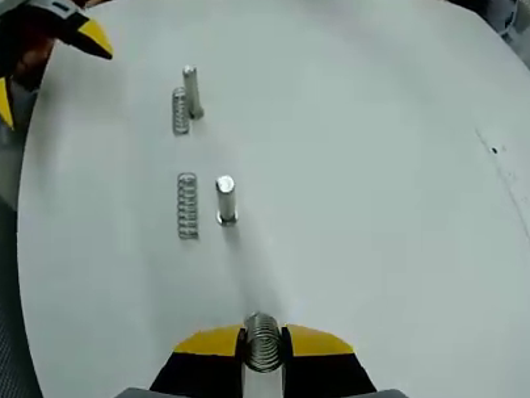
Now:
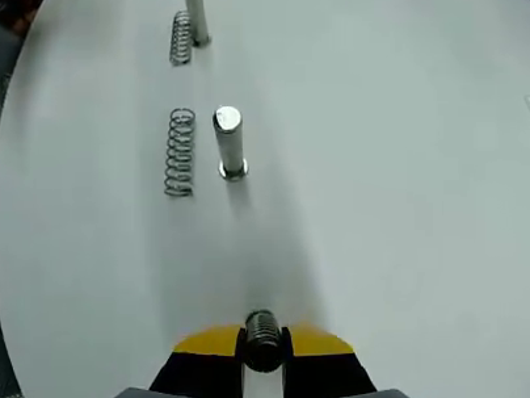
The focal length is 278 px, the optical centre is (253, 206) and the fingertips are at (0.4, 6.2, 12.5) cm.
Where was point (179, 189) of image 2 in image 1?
[189, 233]
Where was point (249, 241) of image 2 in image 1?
[242, 270]
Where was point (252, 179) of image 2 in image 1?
[242, 224]
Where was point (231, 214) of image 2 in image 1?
[227, 251]
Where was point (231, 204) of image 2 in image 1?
[227, 243]
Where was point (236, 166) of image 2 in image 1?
[230, 214]
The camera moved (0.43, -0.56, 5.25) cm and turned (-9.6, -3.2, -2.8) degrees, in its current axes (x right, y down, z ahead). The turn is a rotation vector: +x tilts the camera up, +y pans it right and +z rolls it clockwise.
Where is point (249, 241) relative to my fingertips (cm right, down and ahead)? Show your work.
Same point in image 1: (242, 270)
Lens distortion: too large to triangulate
Depth by eye ≈ 15.2 cm
Right of the camera = (x − centre x) × depth ÷ focal length = (249 − 253) × 15.2 ÷ 278 = -0.2 cm
Down from the camera = (y − centre y) × depth ÷ focal length = (241 − 206) × 15.2 ÷ 278 = 1.9 cm
From the fingertips = (right, down, depth) − fingertips = (-0.2, 1.9, 15.2) − (0.4, 6.2, 12.5) = (-0.6, -4.3, 2.7) cm
Would closing now pinch that exact spot? no
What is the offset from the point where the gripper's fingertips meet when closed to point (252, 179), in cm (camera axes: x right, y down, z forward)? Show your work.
Same point in image 1: (242, 224)
Lens distortion: small
With the camera's turn undone = (242, 224) rotated by (9.6, 3.2, 2.8) degrees = (258, 177)
Parallax in x = 258 − 252 = 6 px, too small to triangulate
Depth by eye ≈ 16.0 cm
Right of the camera = (x − centre x) × depth ÷ focal length = (252 − 253) × 16.0 ÷ 278 = -0.1 cm
Down from the camera = (y − centre y) × depth ÷ focal length = (179 − 206) × 16.0 ÷ 278 = -1.6 cm
From the fingertips = (right, down, depth) − fingertips = (-0.1, -1.6, 16.0) − (0.4, 6.2, 12.5) = (-0.5, -7.8, 3.5) cm
Would closing now pinch that exact spot? no
